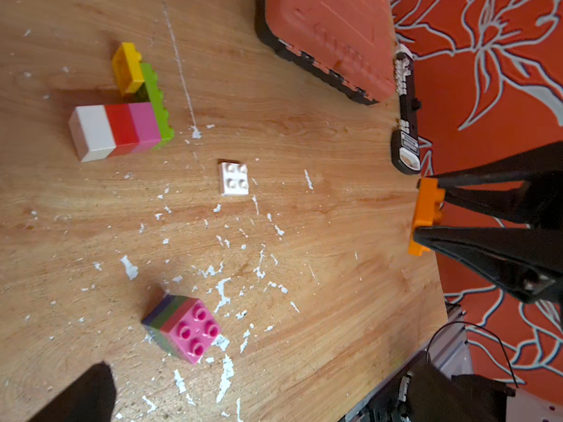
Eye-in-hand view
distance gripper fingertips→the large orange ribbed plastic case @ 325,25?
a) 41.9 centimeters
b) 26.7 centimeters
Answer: a) 41.9 centimeters
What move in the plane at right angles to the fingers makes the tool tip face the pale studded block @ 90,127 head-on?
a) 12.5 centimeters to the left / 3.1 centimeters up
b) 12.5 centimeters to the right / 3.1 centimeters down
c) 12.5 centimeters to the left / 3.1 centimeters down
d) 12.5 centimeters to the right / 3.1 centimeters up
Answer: a) 12.5 centimeters to the left / 3.1 centimeters up
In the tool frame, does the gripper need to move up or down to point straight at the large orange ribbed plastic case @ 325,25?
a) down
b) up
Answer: b) up
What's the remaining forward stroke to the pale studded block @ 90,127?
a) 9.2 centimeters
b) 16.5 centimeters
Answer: b) 16.5 centimeters
